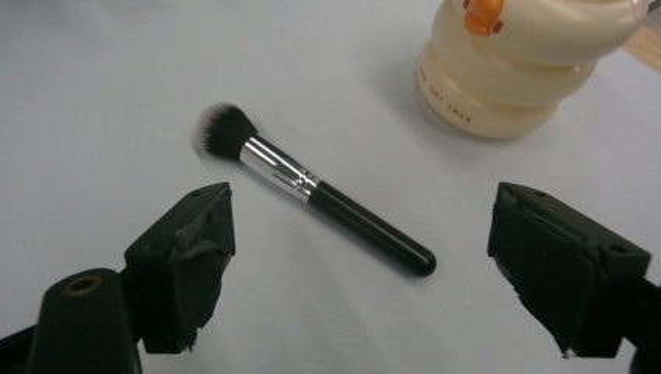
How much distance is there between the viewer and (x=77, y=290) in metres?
0.063

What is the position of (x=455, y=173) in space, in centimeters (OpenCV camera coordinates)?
(8.4, -0.9, 22.6)

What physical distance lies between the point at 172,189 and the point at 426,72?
0.185 metres

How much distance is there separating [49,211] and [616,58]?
1.458ft

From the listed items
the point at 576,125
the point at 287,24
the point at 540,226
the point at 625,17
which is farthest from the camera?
the point at 287,24

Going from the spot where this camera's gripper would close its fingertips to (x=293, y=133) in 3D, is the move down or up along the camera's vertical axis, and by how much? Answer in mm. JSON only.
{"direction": "up", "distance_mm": 43}

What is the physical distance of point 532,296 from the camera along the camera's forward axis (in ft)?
0.266

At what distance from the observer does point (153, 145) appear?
0.722ft

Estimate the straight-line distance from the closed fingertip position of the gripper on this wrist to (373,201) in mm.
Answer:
101

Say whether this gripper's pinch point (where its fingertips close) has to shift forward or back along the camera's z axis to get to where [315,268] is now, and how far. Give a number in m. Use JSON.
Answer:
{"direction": "forward", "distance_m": 0.077}

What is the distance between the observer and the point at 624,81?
28.2 centimetres

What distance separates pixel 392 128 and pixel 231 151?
0.111 metres

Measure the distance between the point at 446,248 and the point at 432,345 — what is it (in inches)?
2.15

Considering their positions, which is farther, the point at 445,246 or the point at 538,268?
the point at 445,246

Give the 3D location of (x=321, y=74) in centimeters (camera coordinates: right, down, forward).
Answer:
(-0.6, -8.7, 26.1)

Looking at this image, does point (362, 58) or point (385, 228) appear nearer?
point (385, 228)

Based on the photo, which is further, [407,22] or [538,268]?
[407,22]

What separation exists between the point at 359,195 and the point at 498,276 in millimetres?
93

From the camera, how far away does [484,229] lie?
20.8 centimetres

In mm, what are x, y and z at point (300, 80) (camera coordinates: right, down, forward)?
(-23, -81, 257)

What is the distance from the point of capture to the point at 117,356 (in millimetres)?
49

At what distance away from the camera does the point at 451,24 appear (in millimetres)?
203

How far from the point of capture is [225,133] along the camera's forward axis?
20.3 centimetres

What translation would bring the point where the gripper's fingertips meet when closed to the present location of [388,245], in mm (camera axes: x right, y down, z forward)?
(23, 26, 73)

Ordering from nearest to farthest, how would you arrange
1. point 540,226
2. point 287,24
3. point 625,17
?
point 540,226, point 625,17, point 287,24

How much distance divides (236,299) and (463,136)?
18.5 centimetres

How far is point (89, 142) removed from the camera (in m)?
0.217
